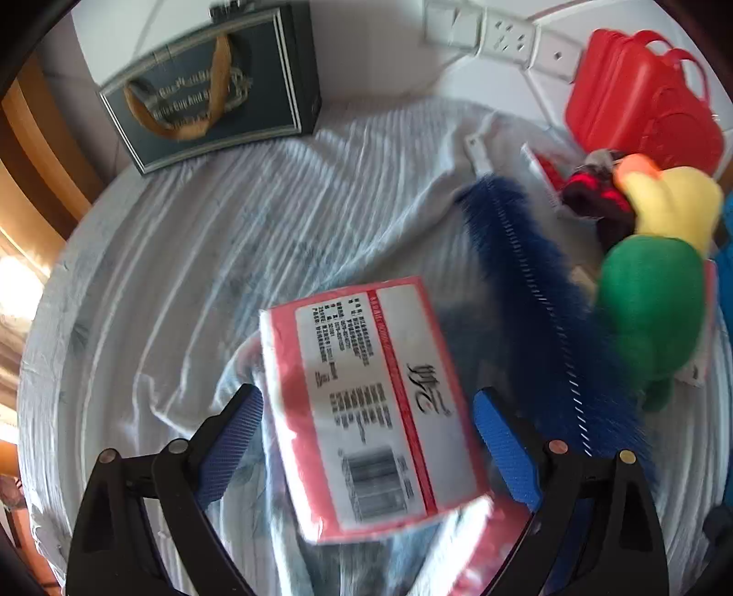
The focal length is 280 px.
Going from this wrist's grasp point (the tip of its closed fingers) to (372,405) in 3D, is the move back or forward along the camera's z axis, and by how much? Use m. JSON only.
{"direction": "back", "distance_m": 0.021}

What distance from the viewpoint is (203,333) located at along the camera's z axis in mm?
178

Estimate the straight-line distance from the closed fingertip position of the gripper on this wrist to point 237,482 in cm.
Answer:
10.5

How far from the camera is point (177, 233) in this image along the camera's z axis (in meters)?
0.225

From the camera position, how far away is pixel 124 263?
21.4 centimetres

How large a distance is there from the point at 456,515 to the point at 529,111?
20.35 inches

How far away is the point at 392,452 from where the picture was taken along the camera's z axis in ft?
0.332

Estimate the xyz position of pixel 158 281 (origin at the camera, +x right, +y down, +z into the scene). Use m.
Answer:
(-0.184, -0.025, 0.200)

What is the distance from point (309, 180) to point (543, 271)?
0.214 meters

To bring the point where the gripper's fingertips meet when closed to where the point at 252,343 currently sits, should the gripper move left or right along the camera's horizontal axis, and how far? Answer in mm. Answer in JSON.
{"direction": "left", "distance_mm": 67}

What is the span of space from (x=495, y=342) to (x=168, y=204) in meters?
0.349

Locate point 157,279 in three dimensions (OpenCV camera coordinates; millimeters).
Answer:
(-186, -26, 201)

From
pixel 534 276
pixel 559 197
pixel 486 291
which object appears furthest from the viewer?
pixel 559 197

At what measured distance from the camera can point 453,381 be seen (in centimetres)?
11.5

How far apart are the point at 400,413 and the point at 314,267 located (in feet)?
0.420

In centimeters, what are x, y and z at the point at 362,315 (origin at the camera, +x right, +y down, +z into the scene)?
(-0.1, 0.3, 12.7)

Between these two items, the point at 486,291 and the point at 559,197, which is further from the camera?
the point at 559,197

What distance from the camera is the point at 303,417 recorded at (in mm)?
108

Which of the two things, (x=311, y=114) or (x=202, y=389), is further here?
(x=311, y=114)

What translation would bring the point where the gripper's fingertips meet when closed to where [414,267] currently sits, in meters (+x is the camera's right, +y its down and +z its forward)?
(0.035, -0.064, 0.065)

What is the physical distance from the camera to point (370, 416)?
108 mm

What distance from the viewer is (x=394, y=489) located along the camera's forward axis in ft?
0.311

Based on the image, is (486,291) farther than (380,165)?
No

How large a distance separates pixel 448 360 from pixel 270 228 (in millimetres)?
179

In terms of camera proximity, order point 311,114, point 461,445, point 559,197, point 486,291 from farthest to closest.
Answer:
1. point 311,114
2. point 559,197
3. point 486,291
4. point 461,445

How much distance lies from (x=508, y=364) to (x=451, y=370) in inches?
2.89

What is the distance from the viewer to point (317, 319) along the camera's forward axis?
0.127 metres
